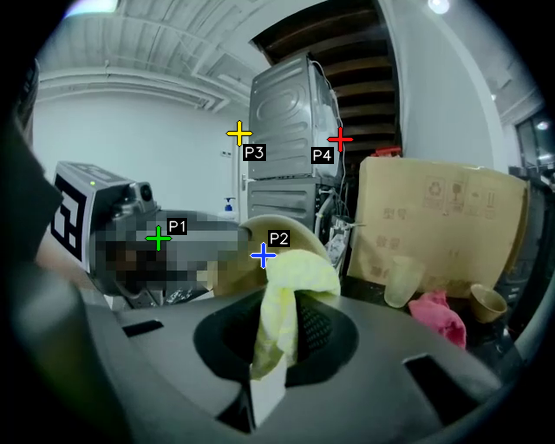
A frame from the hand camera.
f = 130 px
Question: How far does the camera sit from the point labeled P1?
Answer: The point labeled P1 has a depth from the camera of 3.0 inches.

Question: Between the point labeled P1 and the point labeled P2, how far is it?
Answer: The point labeled P2 and the point labeled P1 sit about 4.2 inches from each other.

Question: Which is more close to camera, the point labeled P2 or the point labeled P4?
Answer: Looking at the point labeled P2 and the point labeled P4, the camera sits closer to the point labeled P2.

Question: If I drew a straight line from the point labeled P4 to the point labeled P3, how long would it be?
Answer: The straight-line distance between the point labeled P4 and the point labeled P3 is 85.9 inches.

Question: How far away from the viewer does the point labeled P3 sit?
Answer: In this image, the depth of the point labeled P3 is roughly 86.8 inches.

